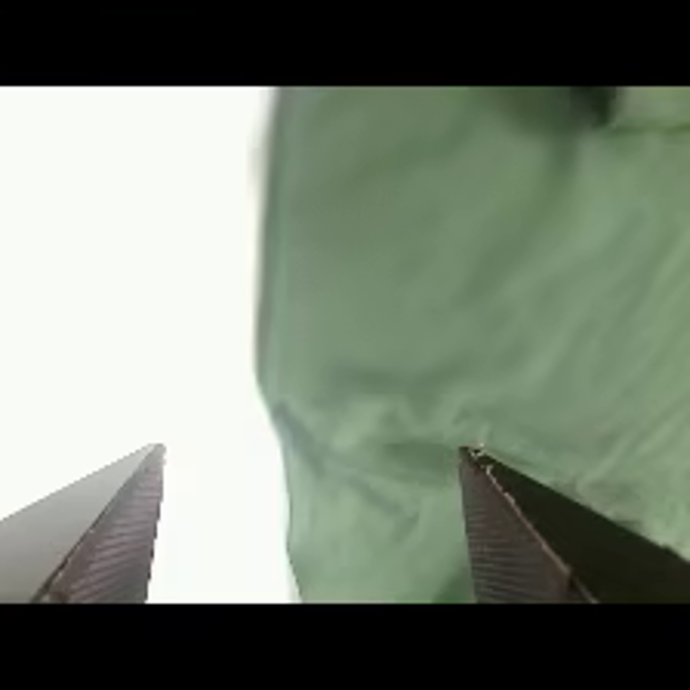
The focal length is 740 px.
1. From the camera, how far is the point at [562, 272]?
Along the camera's viewing axis, the point at [562, 272] is 11.4 in out.
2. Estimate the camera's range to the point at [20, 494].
Relative to the camera, the point at [20, 494] sits at a depth of 9.4 in.
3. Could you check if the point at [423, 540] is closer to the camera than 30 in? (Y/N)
Y
